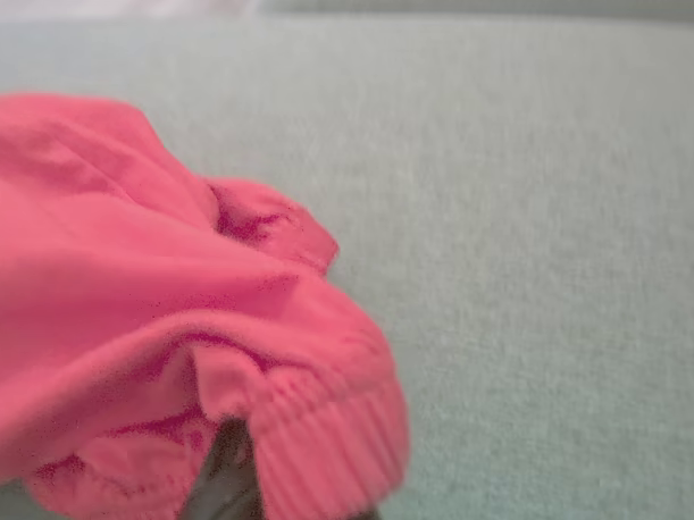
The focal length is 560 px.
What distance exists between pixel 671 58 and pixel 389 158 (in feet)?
0.570

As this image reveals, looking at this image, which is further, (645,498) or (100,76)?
(100,76)

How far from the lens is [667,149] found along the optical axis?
267 mm

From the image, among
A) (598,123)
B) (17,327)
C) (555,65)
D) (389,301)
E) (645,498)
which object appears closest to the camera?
(17,327)

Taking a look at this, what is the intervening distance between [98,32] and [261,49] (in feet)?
0.442

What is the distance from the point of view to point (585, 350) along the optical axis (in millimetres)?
195

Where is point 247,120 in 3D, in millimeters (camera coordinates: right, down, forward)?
(-51, -70, 294)

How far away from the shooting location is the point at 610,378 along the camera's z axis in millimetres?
188

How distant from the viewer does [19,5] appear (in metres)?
1.432

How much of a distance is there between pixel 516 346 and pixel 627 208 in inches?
3.32

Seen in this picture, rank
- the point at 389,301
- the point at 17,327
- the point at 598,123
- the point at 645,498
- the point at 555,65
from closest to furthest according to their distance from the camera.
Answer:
1. the point at 17,327
2. the point at 645,498
3. the point at 389,301
4. the point at 598,123
5. the point at 555,65

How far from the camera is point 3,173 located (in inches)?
6.89

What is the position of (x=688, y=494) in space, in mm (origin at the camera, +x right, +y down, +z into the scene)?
(99, 68, 164)

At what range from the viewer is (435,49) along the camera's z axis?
1.124 feet

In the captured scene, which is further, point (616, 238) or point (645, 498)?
point (616, 238)

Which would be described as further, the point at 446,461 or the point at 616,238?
the point at 616,238

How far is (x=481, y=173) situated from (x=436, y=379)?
10.5 centimetres

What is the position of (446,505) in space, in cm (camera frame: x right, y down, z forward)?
(3.0, 7.3, 16.2)

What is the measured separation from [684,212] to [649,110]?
72mm

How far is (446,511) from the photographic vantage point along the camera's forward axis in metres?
0.161

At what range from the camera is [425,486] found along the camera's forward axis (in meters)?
0.166

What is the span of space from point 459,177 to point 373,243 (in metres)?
0.053

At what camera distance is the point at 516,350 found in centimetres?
19.5
